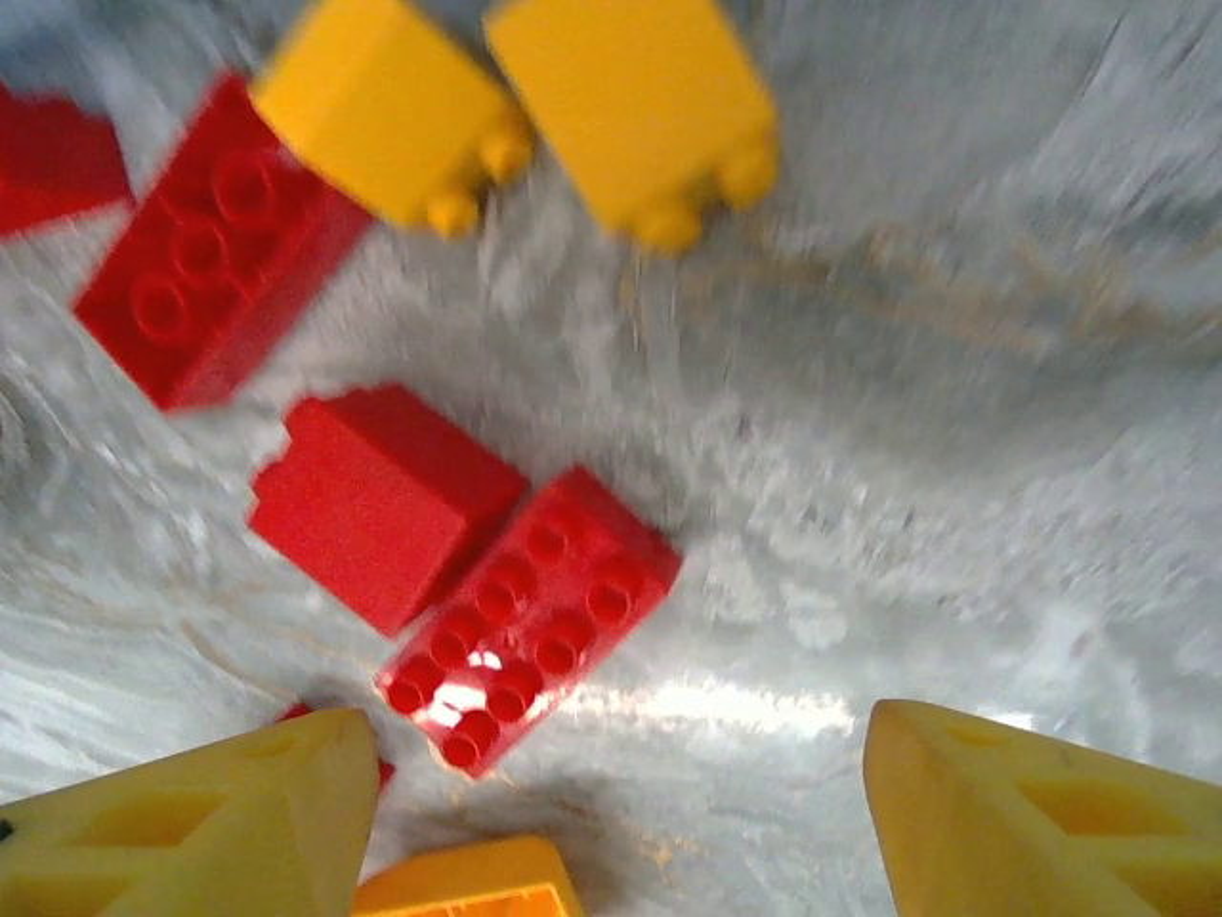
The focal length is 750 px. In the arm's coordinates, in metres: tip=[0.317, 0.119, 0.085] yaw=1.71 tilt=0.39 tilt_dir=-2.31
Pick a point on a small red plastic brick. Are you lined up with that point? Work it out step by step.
Small red plastic brick: pixel (579, 572)
Where the gripper would land: (700, 579)
Offset right in the picture ≈ -0.020 m
Offset up in the picture ≈ 0.006 m
Picture right, in the arm's axes = (cos(yaw), sin(yaw)) = (cos(1.71), sin(1.71)) = (-0.139, 0.990)
Picture up, in the arm's axes = (-sin(yaw), cos(yaw)) = (-0.990, -0.139)
Move = offset right · picture right + offset up · picture up = -0.020 · (-0.139, 0.990) + 0.006 · (-0.990, -0.139) = (-0.003, -0.021) m
New position = tip + move = (0.317, 0.119) + (-0.003, -0.021) = (0.314, 0.098) m
Distance to move = √((-0.003)² + (-0.021)²) = 0.021 m
Lined up (within 0.02 m)? 0.021 ≥ 0.02, so no
